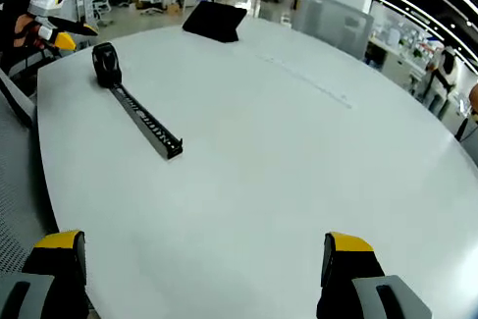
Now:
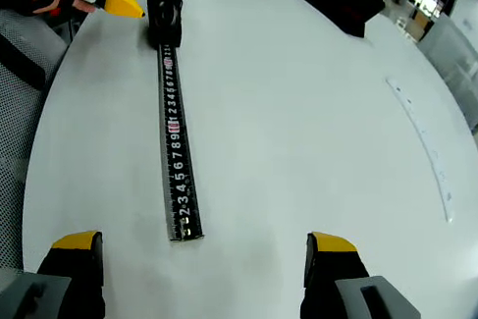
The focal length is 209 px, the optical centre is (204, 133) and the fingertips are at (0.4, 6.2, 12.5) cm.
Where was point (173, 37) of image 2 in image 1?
[116, 78]
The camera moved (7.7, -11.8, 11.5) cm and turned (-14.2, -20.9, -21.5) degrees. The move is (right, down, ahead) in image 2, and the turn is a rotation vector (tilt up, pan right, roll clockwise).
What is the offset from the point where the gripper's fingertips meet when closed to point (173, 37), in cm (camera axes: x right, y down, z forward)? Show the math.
Match in image 1: (116, 78)
Lens distortion: too large to triangulate
Depth by eye ≈ 26.1 cm
Right of the camera ≈ -4.3 cm
Down from the camera ≈ -13.0 cm
Offset = (right, down, depth) - fingertips = (-4.3, -13.0, 26.1) - (0.4, 6.2, 12.5) = (-4.7, -19.2, 13.6) cm
Between the fingers? no
